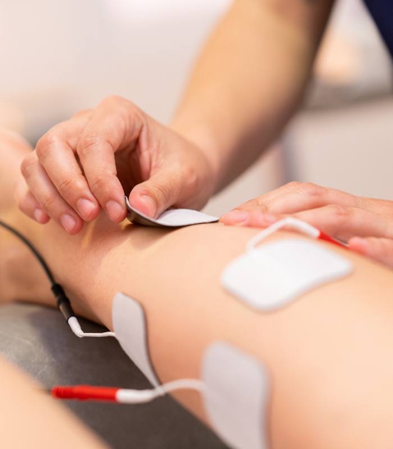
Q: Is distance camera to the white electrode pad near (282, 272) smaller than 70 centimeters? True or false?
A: true
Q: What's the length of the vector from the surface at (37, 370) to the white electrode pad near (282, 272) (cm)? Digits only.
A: 17.7
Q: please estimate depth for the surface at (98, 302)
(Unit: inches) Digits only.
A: 19.1
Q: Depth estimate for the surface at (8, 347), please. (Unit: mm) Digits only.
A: 519
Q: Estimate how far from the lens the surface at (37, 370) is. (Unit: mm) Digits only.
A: 507
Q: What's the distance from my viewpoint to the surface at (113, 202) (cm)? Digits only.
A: 49.0
